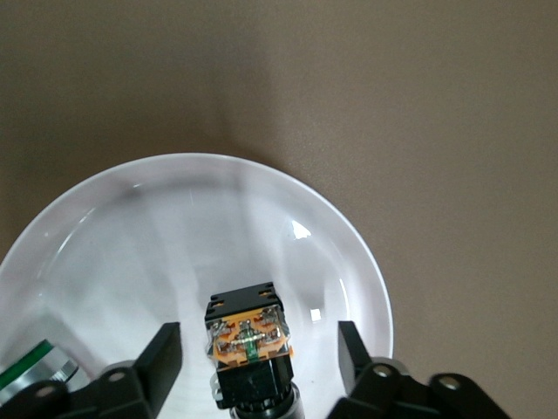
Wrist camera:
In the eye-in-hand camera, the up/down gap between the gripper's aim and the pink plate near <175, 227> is 5.2 cm up.
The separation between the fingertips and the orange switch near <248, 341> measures 1.9 cm.
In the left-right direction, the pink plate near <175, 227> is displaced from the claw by 4.0 cm left.
